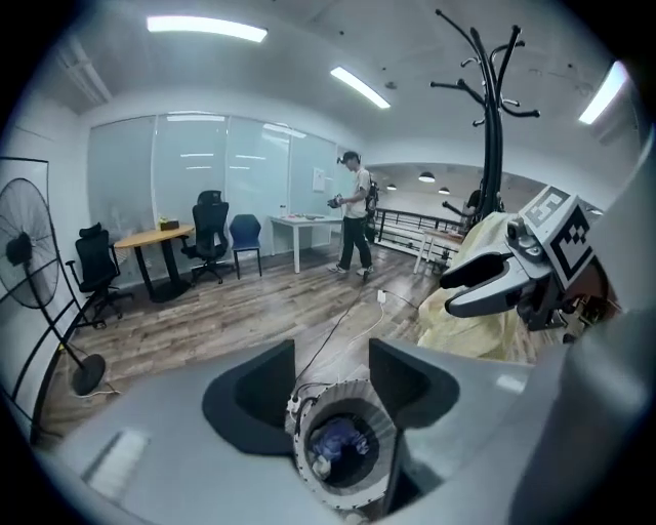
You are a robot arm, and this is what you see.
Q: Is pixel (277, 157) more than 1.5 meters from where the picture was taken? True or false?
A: True.
